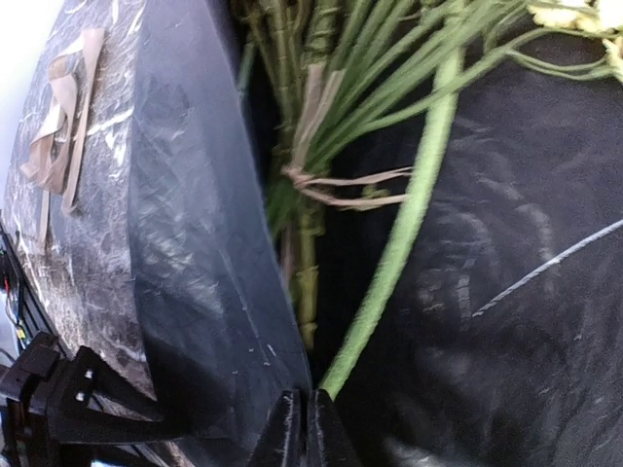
proximity winner the surface at (193,333) vs the surface at (581,326): the surface at (581,326)
proximity winner the surface at (567,106) vs the paper @ (196,253): the surface at (567,106)
proximity winner the surface at (191,390) vs the surface at (426,377): the surface at (426,377)
proximity winner the surface at (49,373) vs the surface at (69,59): the surface at (49,373)
